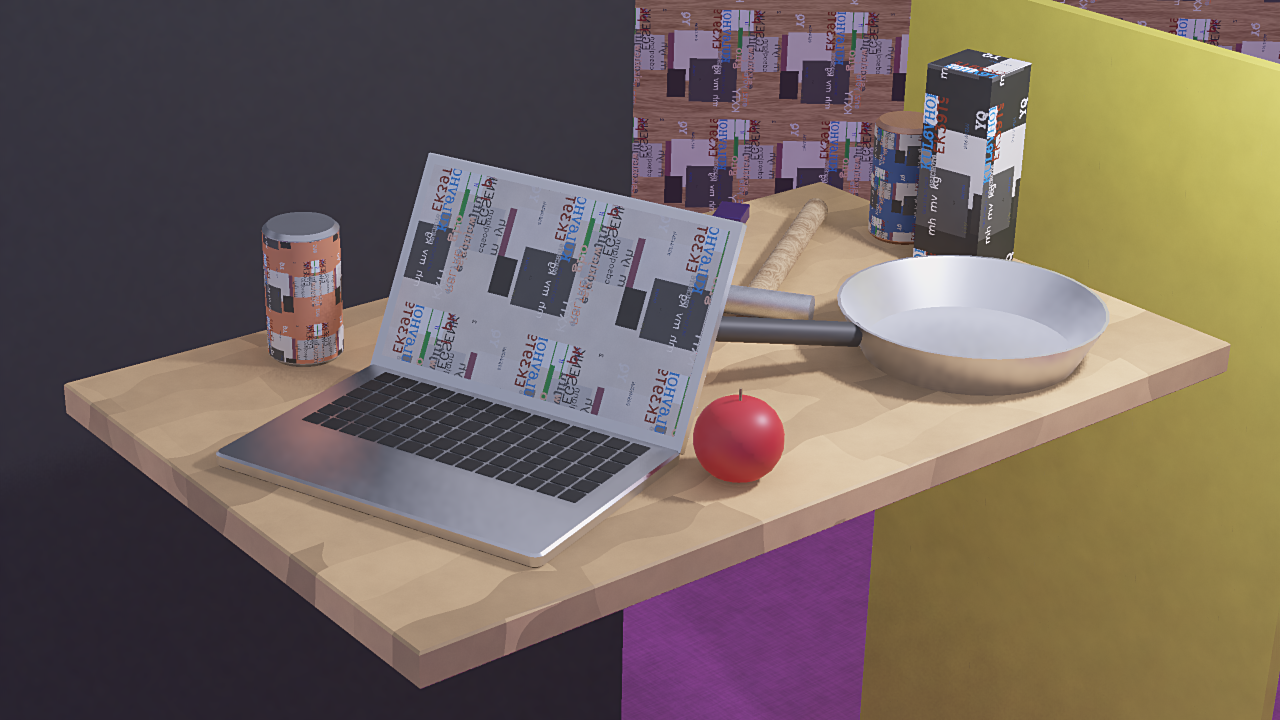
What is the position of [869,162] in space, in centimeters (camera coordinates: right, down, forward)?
(50.2, -43.2, 478.0)

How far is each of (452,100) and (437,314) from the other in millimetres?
640

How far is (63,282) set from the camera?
2.208m

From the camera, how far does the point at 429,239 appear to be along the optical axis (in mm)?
1868

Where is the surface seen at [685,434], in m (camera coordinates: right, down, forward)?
(0.036, 0.059, 1.735)

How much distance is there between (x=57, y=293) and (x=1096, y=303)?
3.374 feet

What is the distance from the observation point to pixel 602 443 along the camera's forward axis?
1745mm

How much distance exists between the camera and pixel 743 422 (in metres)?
1.677

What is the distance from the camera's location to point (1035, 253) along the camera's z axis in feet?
7.635

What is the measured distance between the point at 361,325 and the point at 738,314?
13.61 inches

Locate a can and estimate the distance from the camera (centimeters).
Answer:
(303, 288), 186.2 centimeters

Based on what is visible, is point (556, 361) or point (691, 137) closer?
point (556, 361)

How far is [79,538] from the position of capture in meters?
2.321

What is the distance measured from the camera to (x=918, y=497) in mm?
2568

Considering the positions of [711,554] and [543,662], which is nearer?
[711,554]

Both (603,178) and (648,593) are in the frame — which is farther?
(603,178)

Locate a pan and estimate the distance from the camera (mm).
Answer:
(952, 323), 2004 mm

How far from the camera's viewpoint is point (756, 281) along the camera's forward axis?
2.031 m

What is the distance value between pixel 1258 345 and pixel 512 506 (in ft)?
2.813
